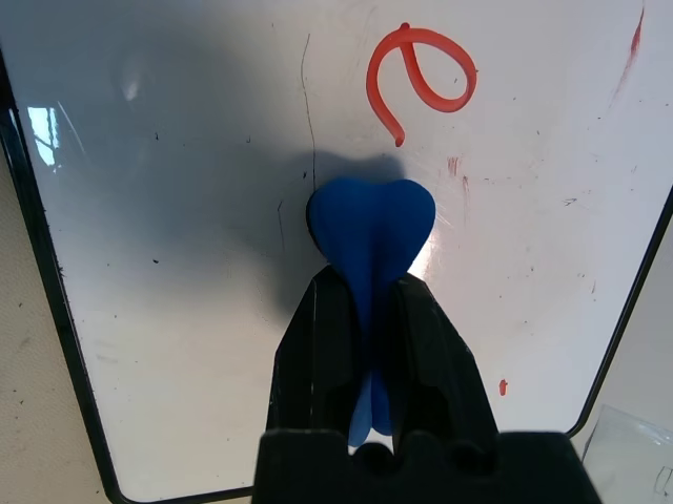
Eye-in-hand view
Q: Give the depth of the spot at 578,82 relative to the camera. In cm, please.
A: 12.8
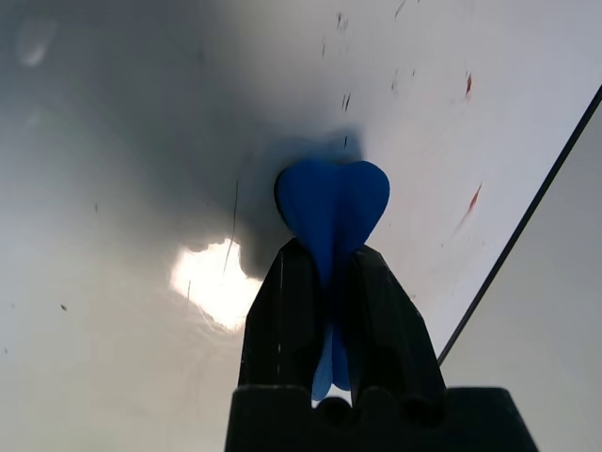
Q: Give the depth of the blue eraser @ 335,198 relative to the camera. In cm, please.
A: 10.9
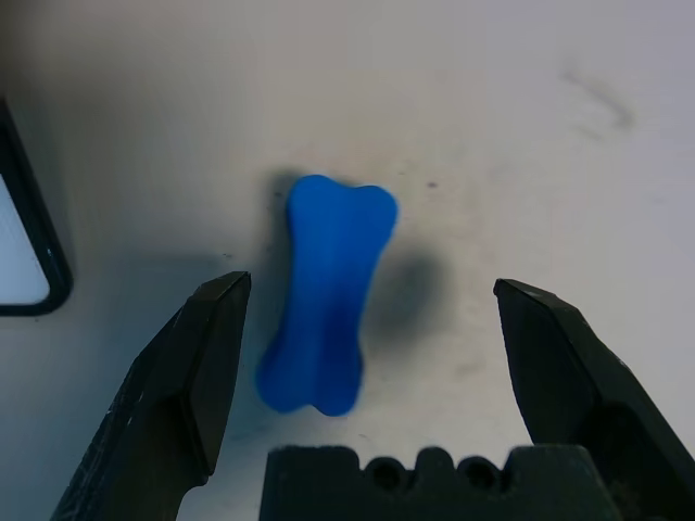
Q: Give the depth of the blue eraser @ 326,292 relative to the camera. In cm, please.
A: 13.5
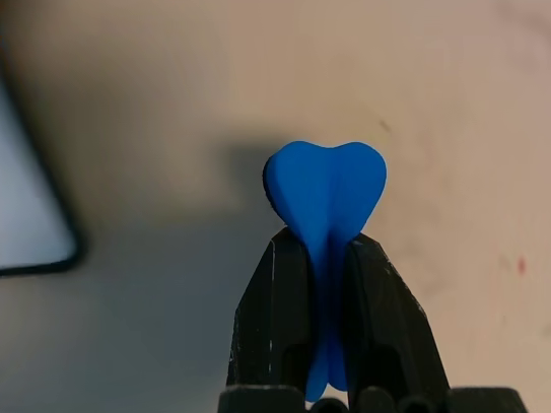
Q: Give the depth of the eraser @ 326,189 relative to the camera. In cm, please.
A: 10.9
